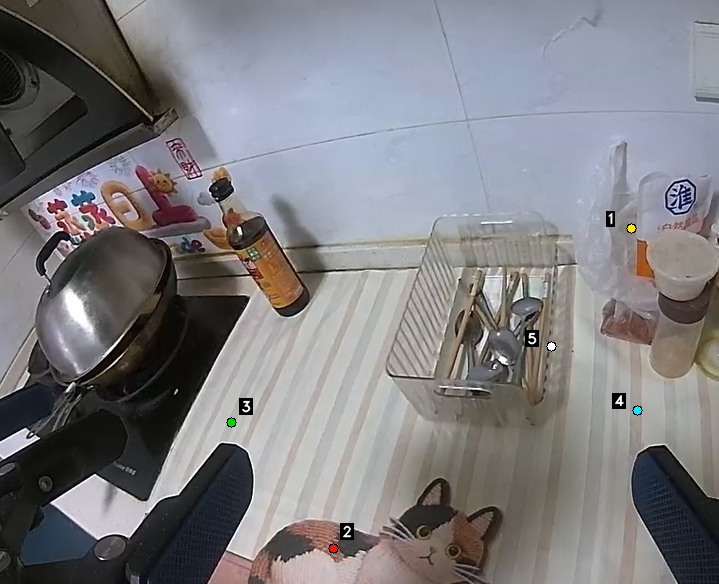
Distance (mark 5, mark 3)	45.6 cm
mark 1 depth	46.6 cm
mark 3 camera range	64.7 cm
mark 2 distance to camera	46.1 cm
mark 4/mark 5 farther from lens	Mark 5
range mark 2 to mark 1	49.9 cm
